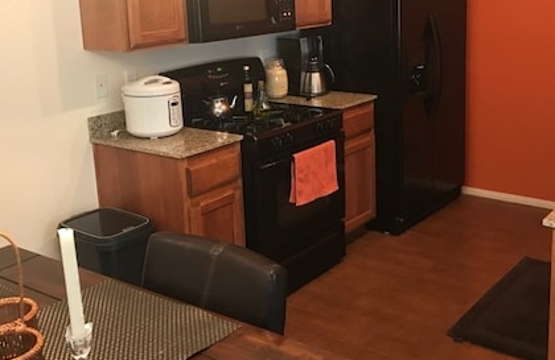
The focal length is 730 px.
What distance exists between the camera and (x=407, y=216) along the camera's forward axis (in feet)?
15.0

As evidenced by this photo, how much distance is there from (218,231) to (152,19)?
1005 millimetres

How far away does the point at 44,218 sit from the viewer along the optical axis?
3341mm

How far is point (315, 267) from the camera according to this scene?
3.98 m

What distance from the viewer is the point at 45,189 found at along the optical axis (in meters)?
3.33

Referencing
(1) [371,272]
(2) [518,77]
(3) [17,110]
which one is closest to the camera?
(3) [17,110]

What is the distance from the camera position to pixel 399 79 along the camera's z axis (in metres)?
4.30

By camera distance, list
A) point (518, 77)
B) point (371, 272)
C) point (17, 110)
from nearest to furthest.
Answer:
point (17, 110), point (371, 272), point (518, 77)

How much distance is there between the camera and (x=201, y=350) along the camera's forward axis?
1646 millimetres

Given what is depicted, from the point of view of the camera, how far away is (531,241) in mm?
4328

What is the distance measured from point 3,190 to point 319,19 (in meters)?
2.02

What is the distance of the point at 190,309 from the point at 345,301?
1.97 m

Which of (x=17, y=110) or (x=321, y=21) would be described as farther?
(x=321, y=21)

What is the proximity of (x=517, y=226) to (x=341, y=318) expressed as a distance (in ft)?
5.46

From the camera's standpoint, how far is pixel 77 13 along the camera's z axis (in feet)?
10.9

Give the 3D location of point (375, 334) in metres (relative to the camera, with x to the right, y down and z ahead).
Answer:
(0.45, 0.71, 3.37)

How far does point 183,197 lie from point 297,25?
4.57 ft

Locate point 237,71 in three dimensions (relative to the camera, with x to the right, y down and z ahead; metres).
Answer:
(-0.22, -0.61, 4.12)

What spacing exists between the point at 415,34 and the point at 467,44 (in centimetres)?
78

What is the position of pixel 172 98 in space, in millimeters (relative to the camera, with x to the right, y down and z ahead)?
(-483, -379, 3427)

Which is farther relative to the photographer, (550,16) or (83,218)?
(550,16)

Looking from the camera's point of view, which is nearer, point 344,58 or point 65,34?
point 65,34

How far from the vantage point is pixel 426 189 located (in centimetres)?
471
